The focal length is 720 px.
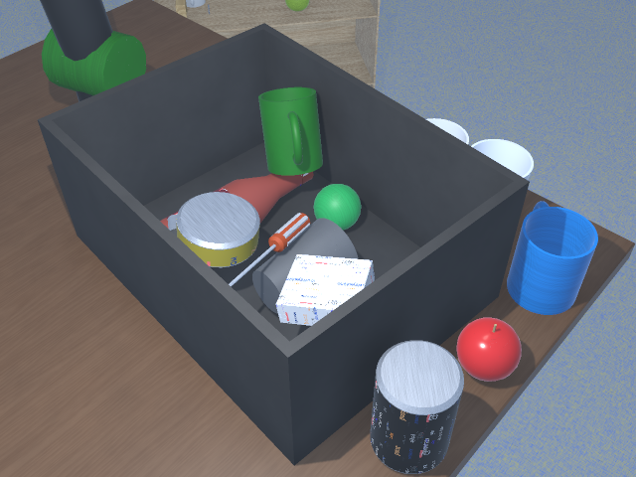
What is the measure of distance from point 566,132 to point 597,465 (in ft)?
4.26

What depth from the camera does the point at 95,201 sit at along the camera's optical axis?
732 millimetres

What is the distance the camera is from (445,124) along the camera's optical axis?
0.91 m

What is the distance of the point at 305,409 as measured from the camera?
0.61 m

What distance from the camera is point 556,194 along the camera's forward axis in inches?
91.69

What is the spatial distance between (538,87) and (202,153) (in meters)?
2.14

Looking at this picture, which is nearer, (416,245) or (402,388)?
(402,388)

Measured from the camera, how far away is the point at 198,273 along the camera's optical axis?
60.2 cm

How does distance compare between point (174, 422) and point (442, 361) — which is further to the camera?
point (174, 422)

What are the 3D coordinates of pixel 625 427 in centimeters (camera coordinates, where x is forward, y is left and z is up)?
(173.3, -74.8, -46.1)

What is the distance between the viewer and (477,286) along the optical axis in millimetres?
736

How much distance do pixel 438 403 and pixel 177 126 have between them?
47.7 centimetres

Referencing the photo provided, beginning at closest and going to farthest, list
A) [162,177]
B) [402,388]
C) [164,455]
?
[402,388] < [164,455] < [162,177]

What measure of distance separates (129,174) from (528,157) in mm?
468

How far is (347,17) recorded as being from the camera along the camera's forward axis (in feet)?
7.11

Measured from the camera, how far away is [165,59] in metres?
1.15

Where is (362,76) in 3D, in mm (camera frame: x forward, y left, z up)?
(2375, -146, 537)
